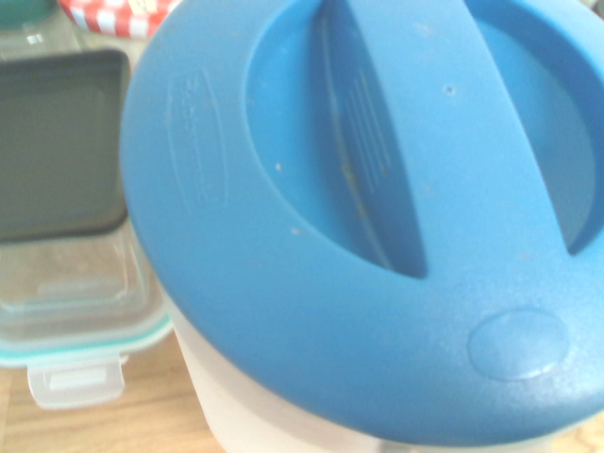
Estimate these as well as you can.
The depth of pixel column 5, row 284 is 34.1 cm.
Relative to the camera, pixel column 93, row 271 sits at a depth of 35.0 cm.
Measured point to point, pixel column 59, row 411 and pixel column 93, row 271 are 9.5 cm apart.
